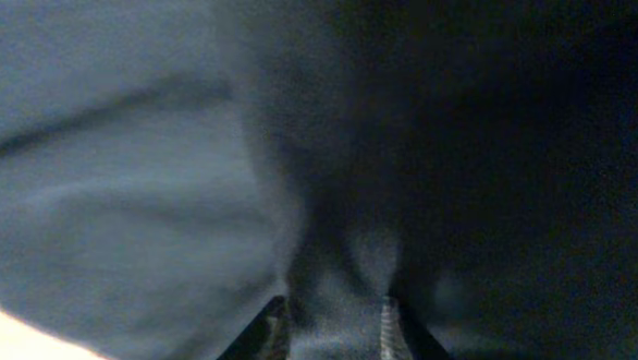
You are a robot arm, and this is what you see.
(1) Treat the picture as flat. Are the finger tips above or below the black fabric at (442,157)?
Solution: Below
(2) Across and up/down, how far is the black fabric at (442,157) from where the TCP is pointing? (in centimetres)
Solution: Right by 2.8 centimeters, up by 4.1 centimeters
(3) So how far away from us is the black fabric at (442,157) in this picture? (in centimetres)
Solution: Approx. 9.4 centimeters
